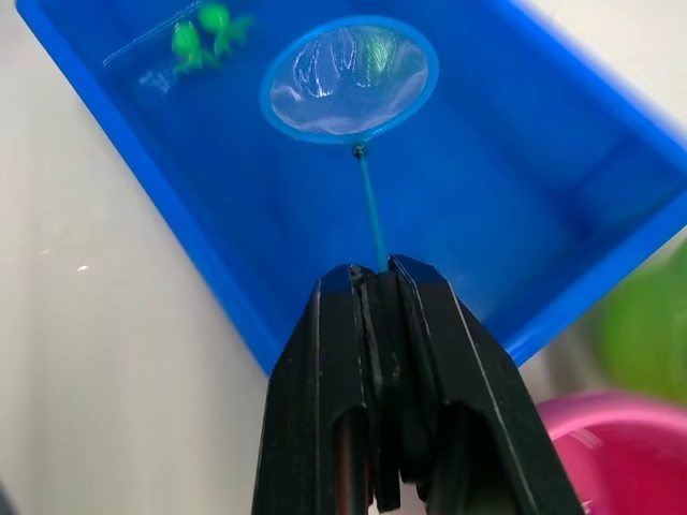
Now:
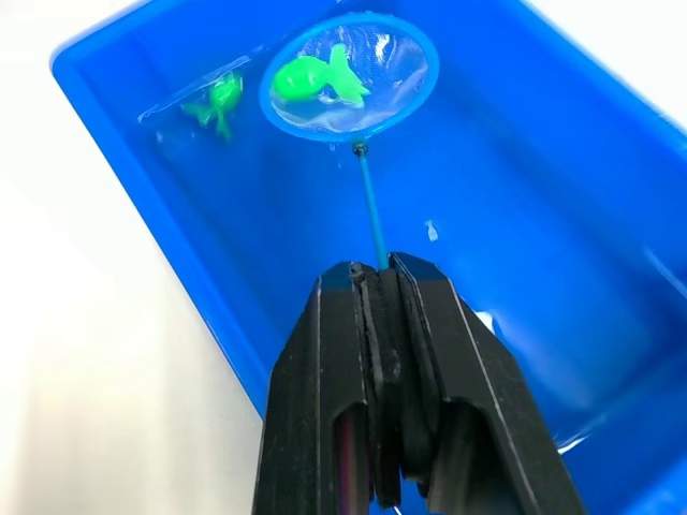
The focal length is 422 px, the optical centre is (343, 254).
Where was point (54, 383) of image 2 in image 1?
[76, 301]
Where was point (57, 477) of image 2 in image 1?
[87, 374]
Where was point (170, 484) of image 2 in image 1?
[180, 374]
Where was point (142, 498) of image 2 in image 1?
[157, 386]
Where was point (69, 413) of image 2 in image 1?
[91, 324]
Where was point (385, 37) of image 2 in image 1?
moved
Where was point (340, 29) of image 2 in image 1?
moved
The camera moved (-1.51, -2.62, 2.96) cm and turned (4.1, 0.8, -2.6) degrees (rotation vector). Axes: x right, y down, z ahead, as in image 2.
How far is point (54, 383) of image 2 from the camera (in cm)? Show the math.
Same point in image 1: (76, 301)
Lens distortion: small
Without the rotation = (76, 301) rotated by (-4.1, -0.8, 2.6) degrees = (62, 320)
Shift in y = 320 - 383 = -63 px
Pixels from centre = 320 - 254 = 66 px
Depth = (focal length × move down - pixels from centre × move ahead) / shift = (422 × (-2.62) - 66 × 2.96) / (-63) = (-1105.64 - 195.36) / (-63) = -1301 / (-63) = 20.7 cm
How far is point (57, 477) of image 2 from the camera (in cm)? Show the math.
Same point in image 1: (87, 374)
Lens distortion: small
Without the rotation = (87, 374) rotated by (-4.1, -0.8, 2.6) degrees = (67, 396)
Shift in y = 396 - 477 = -81 px
Pixels from centre = 396 - 254 = 142 px
Depth = (focal length × move down - pixels from centre × move ahead) / shift = (422 × (-2.62) - 142 × 2.96) / (-81) = (-1105.64 - 420.32) / (-81) = -1525.96 / (-81) = 18.8 cm
